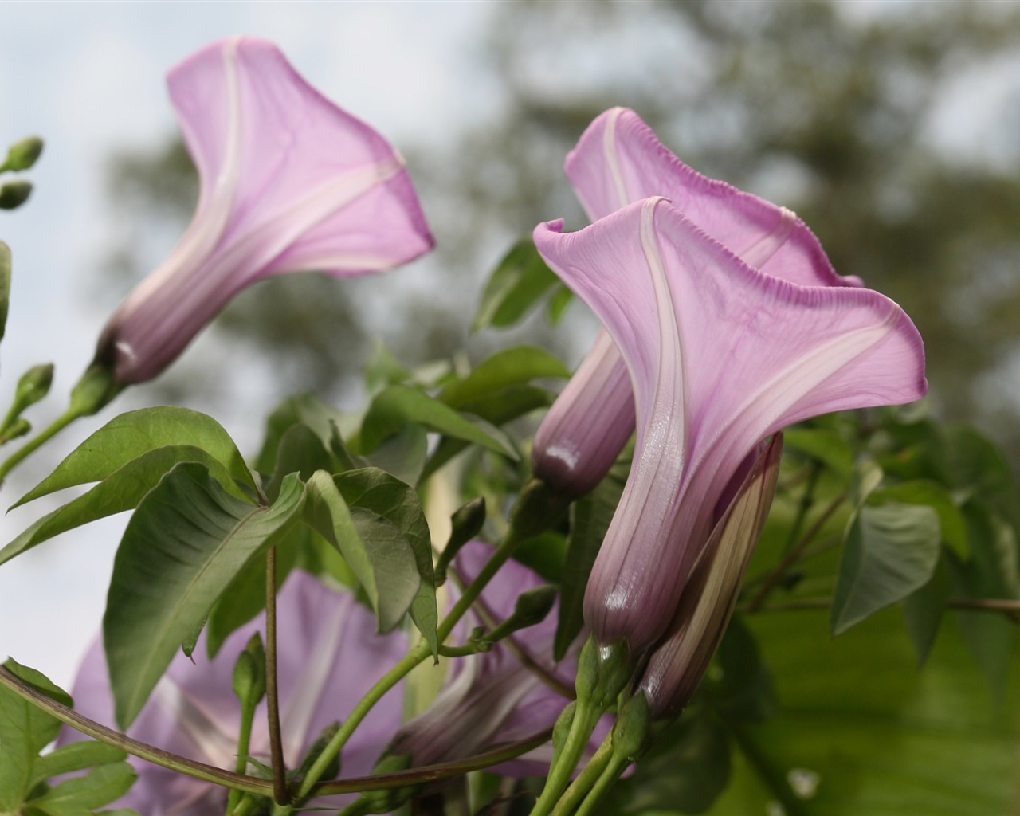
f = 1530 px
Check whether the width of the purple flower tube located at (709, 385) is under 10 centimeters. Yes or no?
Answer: yes
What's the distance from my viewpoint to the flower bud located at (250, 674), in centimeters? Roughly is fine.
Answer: 23 centimeters
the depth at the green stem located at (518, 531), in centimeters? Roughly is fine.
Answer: 24 centimeters
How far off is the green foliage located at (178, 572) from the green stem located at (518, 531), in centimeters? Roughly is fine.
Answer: 7 centimeters
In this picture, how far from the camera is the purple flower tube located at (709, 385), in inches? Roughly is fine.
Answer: 8 inches
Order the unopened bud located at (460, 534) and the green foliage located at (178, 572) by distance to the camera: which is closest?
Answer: the green foliage
